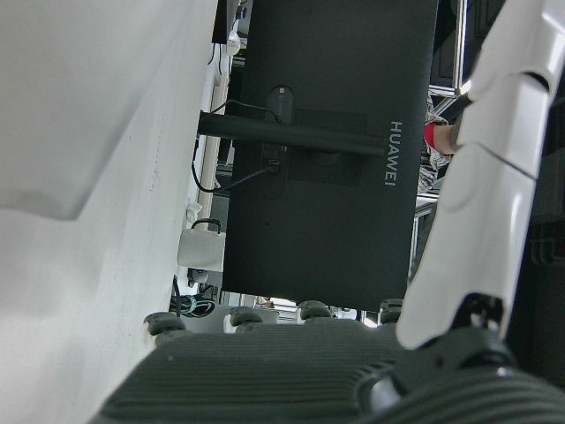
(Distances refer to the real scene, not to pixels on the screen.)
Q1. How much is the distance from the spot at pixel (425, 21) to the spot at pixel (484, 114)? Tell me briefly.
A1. That's roughly 65.9 cm.

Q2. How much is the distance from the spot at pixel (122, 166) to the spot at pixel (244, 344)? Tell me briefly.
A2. That's roughly 20.6 cm.

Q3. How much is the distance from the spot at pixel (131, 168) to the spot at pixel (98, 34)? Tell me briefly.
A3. That's roughly 9.6 cm.

